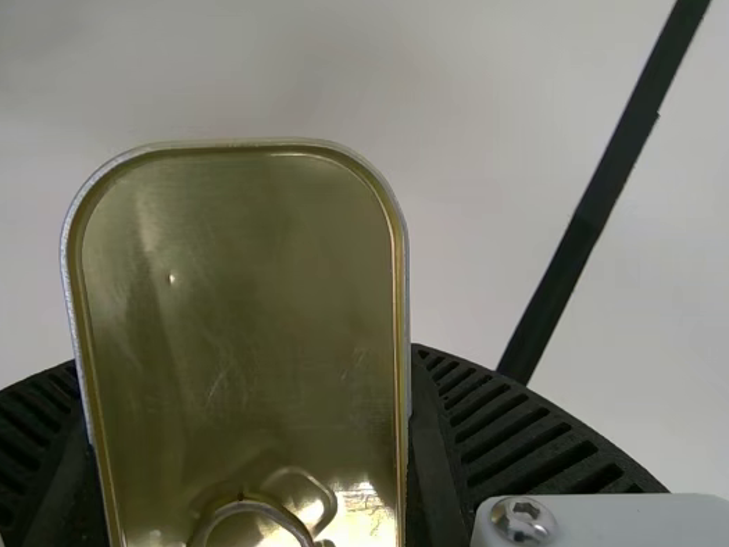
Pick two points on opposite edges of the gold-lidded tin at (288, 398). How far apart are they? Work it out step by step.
True size ≈ 5.2 cm
Edges: (85, 402), (407, 396)
Size in pixels = √((407 − 85)² + (402 − 396)²) = 322 px
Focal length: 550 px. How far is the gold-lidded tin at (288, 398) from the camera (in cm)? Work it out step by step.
Distance from the camera = focal length × true size / size in pixels = 550 × 5.2 / 322 = 8.9 cm
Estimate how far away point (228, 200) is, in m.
0.085
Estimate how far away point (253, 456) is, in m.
0.090
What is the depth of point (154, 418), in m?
0.088
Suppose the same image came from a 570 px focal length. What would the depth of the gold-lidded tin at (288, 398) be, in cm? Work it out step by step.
Distance from the camera = focal length × true size / size in pixels = 570 × 5.2 / 322 = 9.2 cm
